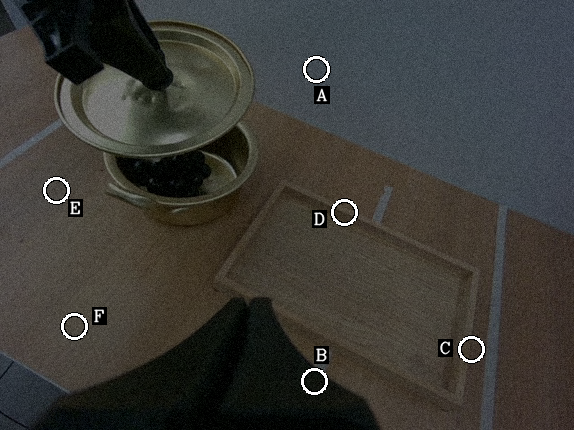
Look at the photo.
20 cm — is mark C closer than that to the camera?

No.

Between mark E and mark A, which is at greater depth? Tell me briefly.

Mark A sits farther back.

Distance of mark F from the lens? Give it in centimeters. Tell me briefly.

Estimated at 32.6 cm.

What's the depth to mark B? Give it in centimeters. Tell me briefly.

Looks like 6.3 cm.

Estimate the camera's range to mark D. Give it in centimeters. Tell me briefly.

Roughly 42.2 cm.

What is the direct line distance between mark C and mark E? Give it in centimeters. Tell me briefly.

My estimate is 50.3 cm.

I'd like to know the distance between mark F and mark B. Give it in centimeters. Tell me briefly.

34.3 cm

